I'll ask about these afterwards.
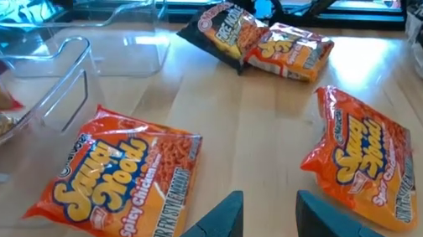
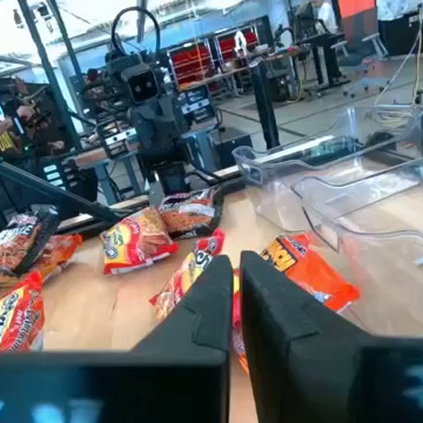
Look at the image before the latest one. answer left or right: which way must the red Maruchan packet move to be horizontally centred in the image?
left
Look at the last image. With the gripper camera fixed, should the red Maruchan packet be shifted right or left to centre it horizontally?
right
